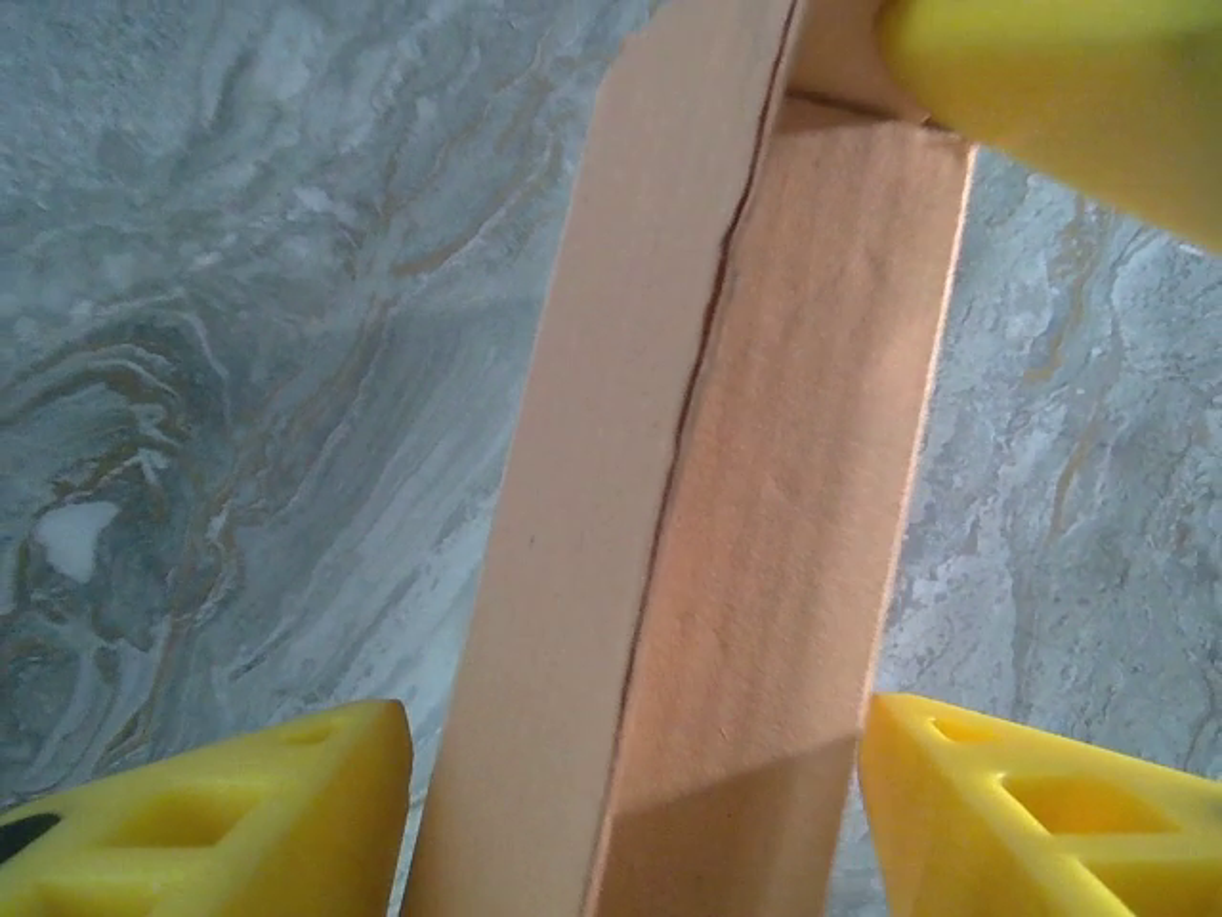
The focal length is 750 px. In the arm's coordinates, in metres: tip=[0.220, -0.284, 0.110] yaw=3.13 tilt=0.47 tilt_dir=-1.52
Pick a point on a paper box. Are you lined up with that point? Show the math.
Paper box: at (726, 478)
Spot straight below the gripper: (630, 741)
Gap right in the image ≈ 0.010 m
Gap up in the image ≈ 0.032 m
Image right, in the arm's axes = (cos(yaw), sin(yaw)) = (cos(3.13), sin(3.13)) = (-1.000, 0.012)
Image up, in the arm's axes = (-sin(yaw), cos(yaw)) = (-0.012, -1.000)
Move = gap right × image right + gap up × image up = 0.010 × (-1.000, 0.012) + 0.032 × (-0.012, -1.000) = (-0.010, -0.032) m
Target = tip + move = (0.220, -0.284) + (-0.010, -0.032) = (0.210, -0.316) m
Distance to move = √((-0.010)² + (-0.032)²) = 0.034 m
Lined up (within 0.02 m)? 0.034 ≥ 0.02, so no
